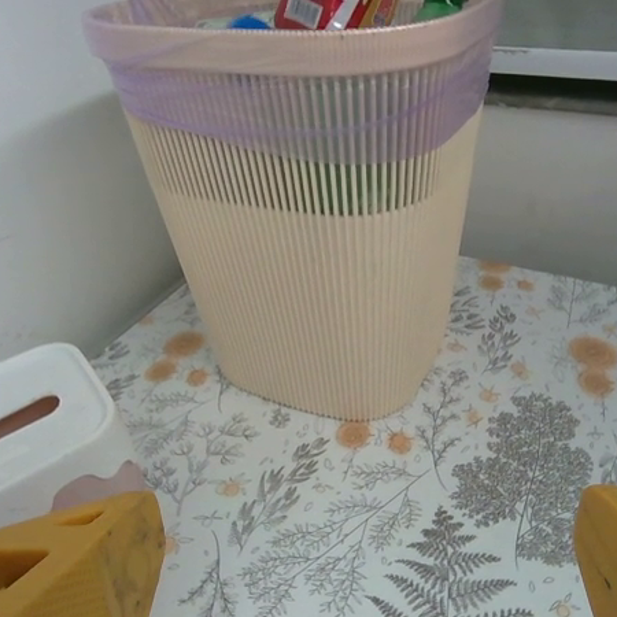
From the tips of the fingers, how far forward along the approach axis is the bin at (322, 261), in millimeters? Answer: 254 mm.
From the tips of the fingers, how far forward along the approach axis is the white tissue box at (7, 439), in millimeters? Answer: 205 mm.
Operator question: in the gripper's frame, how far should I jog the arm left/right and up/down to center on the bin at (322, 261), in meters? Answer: Left by 0.027 m and down by 0.044 m.
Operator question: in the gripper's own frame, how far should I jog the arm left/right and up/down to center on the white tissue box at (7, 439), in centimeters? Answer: Left by 23.0 cm and down by 14.8 cm.
